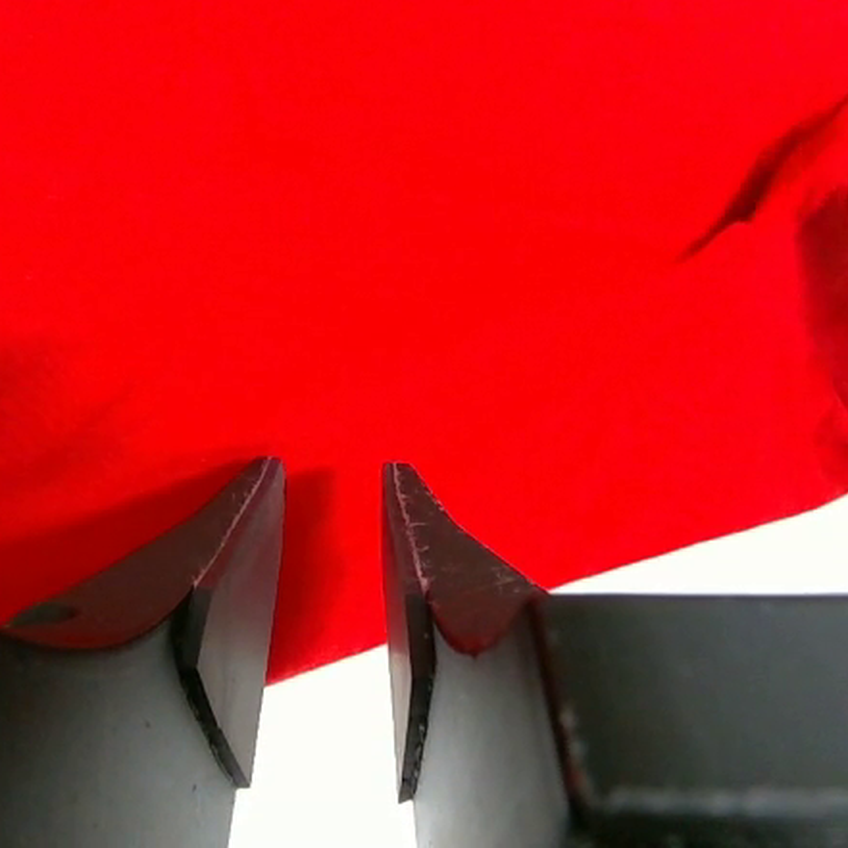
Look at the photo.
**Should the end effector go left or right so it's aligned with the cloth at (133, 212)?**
Left

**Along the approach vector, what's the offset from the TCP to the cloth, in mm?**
Roughly 33 mm

